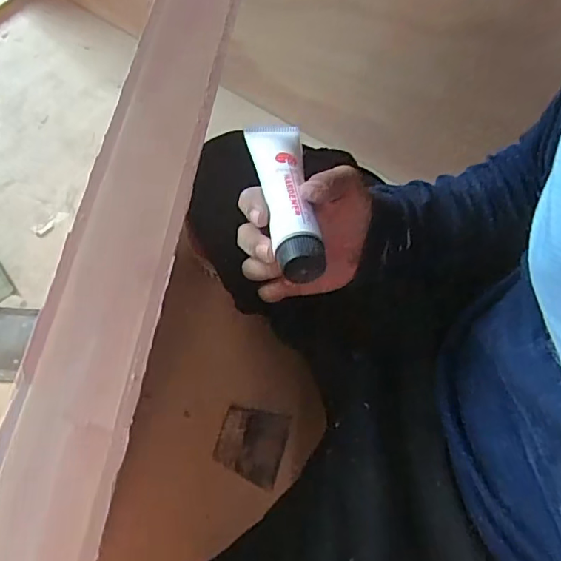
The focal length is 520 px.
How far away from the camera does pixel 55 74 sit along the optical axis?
106.7 centimetres

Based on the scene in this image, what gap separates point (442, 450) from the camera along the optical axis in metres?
0.44

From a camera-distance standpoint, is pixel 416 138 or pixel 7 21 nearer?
pixel 416 138

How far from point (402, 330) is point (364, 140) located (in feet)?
1.92

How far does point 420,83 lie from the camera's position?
0.87 meters

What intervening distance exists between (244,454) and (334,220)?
0.50 metres

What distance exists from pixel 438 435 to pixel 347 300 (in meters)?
0.13

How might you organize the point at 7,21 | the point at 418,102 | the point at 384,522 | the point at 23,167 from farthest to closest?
the point at 7,21, the point at 23,167, the point at 418,102, the point at 384,522

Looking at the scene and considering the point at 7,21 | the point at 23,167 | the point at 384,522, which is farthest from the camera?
the point at 7,21

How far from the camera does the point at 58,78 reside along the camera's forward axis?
3.494 ft

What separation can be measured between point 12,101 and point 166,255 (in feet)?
2.98

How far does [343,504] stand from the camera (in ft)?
1.45

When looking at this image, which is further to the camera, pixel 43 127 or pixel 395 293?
pixel 43 127

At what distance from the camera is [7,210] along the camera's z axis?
982mm

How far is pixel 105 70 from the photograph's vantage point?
43.07 inches

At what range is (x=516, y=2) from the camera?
2.613 ft

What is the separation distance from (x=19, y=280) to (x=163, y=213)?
632 mm

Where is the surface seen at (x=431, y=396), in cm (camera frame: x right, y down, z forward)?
(12.5, 9.6, 44.7)

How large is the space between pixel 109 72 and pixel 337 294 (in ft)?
2.91

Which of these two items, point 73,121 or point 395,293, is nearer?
point 395,293

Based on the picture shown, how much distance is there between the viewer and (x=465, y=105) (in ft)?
3.05

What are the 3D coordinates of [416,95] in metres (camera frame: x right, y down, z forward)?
(0.232, -0.317, 0.893)

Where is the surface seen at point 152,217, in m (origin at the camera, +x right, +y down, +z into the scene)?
(-0.096, -0.047, 0.390)
